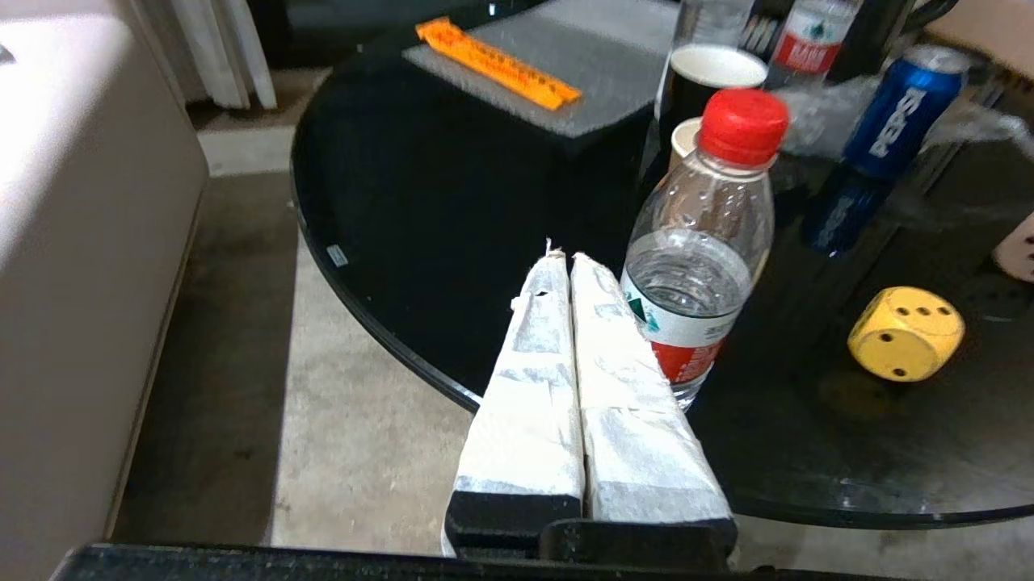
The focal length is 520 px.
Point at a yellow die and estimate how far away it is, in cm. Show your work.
Pixel: (905, 332)
Edge pixels: (877, 376), (935, 294)
Apparent size = sqrt((935 - 877)^2 + (376 - 294)^2) = 100 px
Actual size: about 6.9 cm
Depth = focal length * actual size / apparent size = 520 * 6.9 / 100 = 35.9 cm
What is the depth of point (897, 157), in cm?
53.7
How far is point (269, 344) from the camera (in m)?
0.903
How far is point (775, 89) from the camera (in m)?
0.621
